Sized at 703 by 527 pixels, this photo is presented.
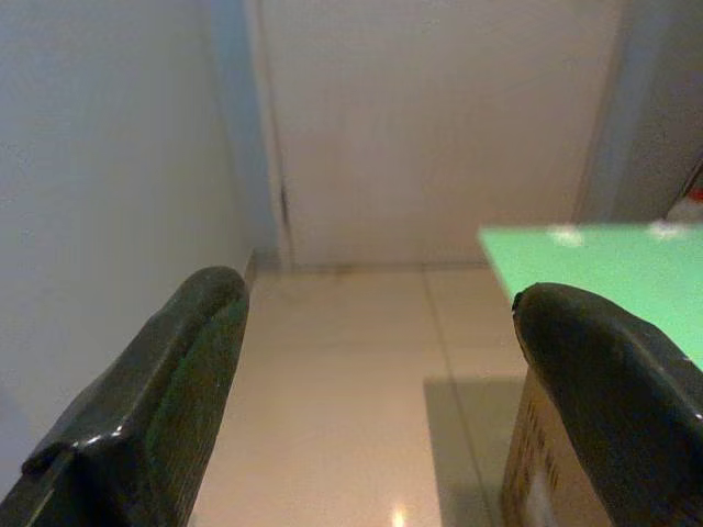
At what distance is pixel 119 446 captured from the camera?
5.6cm

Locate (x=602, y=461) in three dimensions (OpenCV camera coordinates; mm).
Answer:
(41, 32, 74)

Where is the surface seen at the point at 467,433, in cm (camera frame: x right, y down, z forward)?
(22.2, 33.7, 90.8)

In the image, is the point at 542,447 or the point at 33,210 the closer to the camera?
the point at 33,210

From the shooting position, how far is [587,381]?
3.04 inches

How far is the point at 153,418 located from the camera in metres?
0.060

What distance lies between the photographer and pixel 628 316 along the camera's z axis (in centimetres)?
7.7

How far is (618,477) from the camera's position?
2.77 inches

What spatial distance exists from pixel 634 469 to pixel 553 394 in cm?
2.2

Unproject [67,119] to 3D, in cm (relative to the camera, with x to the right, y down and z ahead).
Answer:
(-35.9, -18.3, 54.5)

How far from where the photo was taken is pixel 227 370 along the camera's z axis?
0.091m

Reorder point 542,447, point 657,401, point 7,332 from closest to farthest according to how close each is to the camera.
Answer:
point 657,401
point 7,332
point 542,447

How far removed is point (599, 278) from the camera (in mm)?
516

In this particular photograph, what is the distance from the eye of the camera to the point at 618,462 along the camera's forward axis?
0.070 metres

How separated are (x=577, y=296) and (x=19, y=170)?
1.844 ft

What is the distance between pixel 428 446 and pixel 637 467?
0.895 metres

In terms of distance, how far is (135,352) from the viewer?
67 millimetres

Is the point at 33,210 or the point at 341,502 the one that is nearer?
the point at 33,210

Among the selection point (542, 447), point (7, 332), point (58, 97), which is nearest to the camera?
point (7, 332)

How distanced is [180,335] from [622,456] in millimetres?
71

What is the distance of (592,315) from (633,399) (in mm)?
16

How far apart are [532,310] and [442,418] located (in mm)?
904

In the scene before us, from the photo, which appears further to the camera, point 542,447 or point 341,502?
point 341,502
